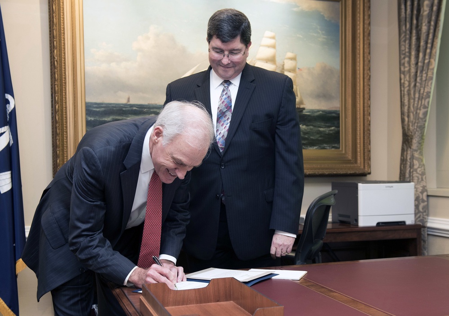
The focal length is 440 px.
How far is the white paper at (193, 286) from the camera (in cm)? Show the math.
Endpoints: (174, 285), (208, 283)
True size ~ 11.4 cm
Apparent size = sqrt((208 - 174)**2 + (285 - 283)**2) = 34 px
Depth = focal length * true size / apparent size = 440 * 11.4 / 34 = 147.5 cm
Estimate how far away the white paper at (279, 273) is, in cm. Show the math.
Endpoints: (248, 270), (306, 273)
True size ~ 21.8 cm
Apparent size = sqrt((306 - 248)**2 + (273 - 270)**2) = 58 px
Depth = focal length * true size / apparent size = 440 * 21.8 / 58 = 165.4 cm
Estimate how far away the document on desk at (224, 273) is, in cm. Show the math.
Endpoints: (186, 274), (271, 277)
True size ~ 31.4 cm
Apparent size = sqrt((271 - 186)**2 + (277 - 274)**2) = 85 px
Depth = focal length * true size / apparent size = 440 * 31.4 / 85 = 162.5 cm
